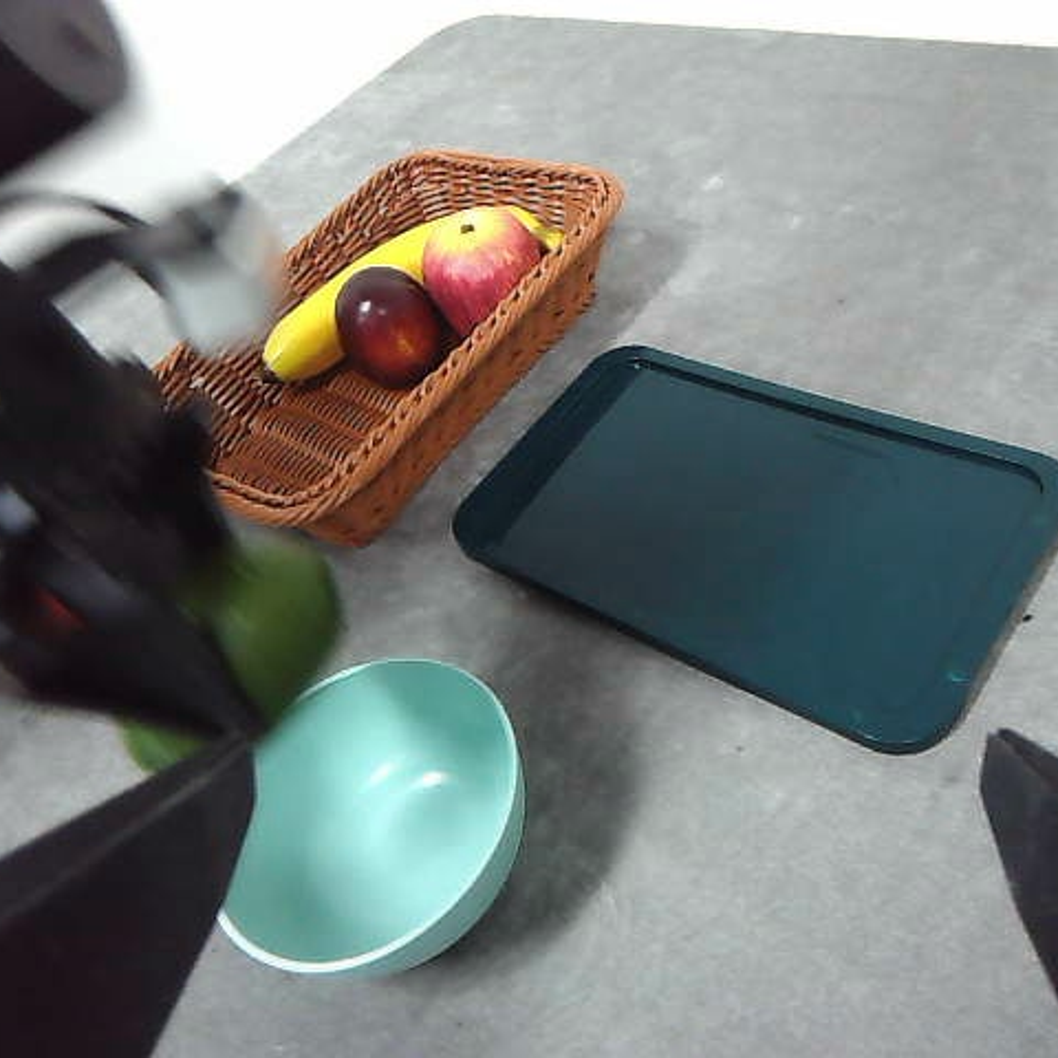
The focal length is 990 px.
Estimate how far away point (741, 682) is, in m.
0.41
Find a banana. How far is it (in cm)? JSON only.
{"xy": [325, 320], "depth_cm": 58.2}
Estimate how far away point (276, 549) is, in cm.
31.4
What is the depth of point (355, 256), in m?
0.65
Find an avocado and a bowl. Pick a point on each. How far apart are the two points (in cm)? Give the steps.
Avocado: at (272, 629), depth ≈ 29.4 cm
Bowl: at (382, 818), depth ≈ 41.0 cm
Gap across the image ≈ 9.0 cm
Depth gap = 41.0 - 29.4 = 11.6 cm
Total distance = √(gap across the image² + depth gap²) = √(9.0² + 11.6²) = 14.7 cm
